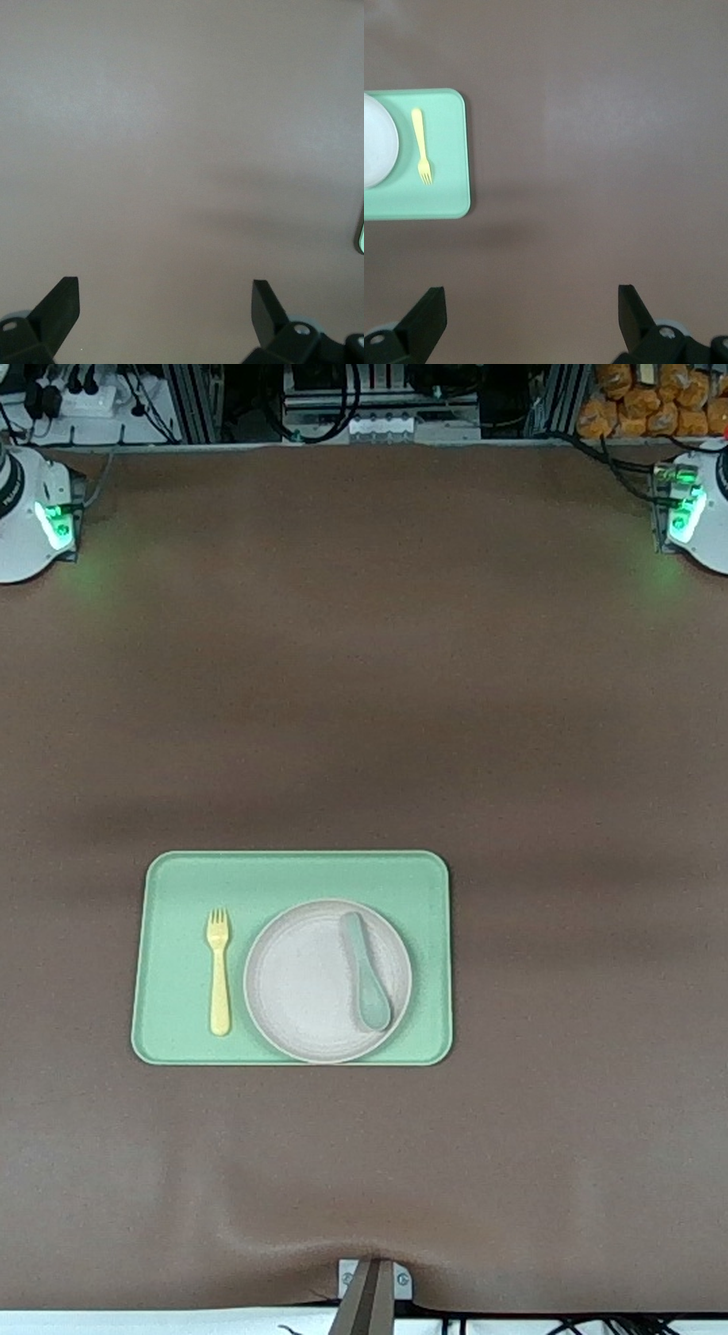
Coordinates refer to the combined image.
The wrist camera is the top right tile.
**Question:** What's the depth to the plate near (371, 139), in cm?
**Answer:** 61.4 centimeters

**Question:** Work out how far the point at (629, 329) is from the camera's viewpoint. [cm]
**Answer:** 12.5 centimeters

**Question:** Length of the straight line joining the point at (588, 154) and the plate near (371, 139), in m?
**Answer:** 0.450 meters

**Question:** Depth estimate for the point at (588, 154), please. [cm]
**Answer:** 60.2 centimeters

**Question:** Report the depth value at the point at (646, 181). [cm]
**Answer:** 60.3 centimeters

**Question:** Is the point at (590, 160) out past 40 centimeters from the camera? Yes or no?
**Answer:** Yes

